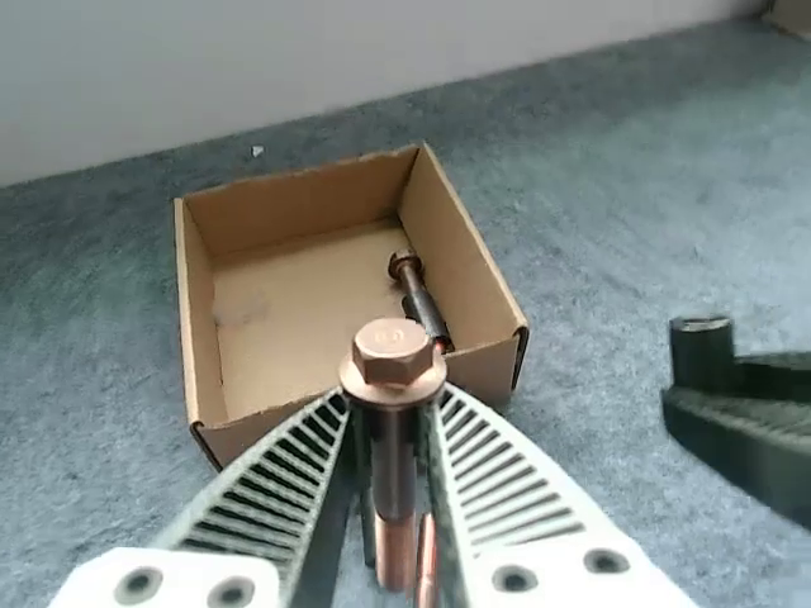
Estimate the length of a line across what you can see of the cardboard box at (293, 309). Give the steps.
Physical span ≈ 15.1 cm
Opposite edges: (182, 334), (495, 264)
Apparent span = sqrt((495 - 182)^2 + (334 - 264)^2) = 321 px
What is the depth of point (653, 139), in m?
0.431
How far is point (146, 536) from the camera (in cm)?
25.5
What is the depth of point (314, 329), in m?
0.324
